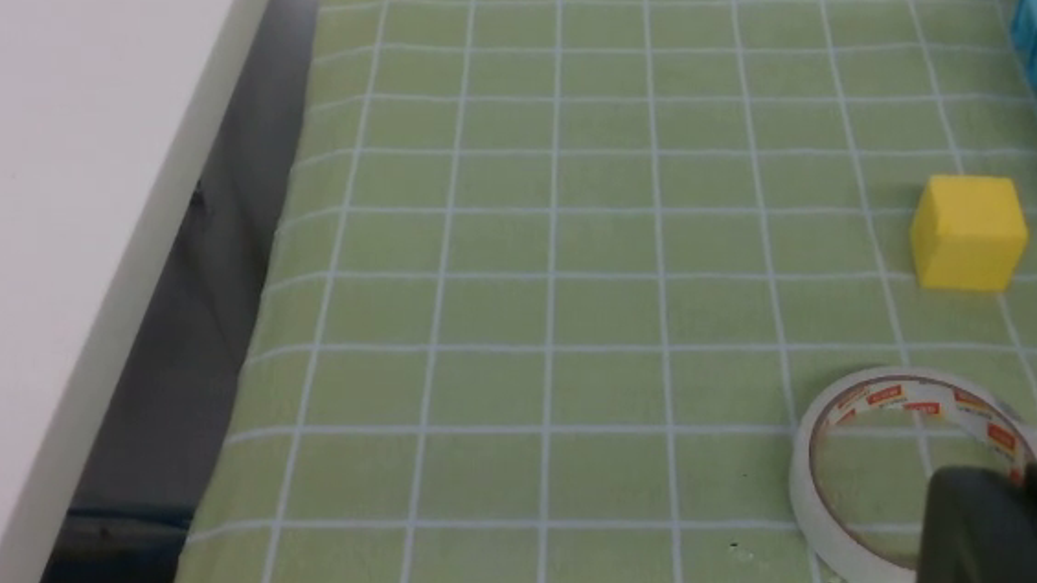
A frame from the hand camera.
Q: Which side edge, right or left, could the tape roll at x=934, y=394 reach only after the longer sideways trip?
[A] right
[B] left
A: [B] left
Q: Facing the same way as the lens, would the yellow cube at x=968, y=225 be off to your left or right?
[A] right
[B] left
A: [A] right
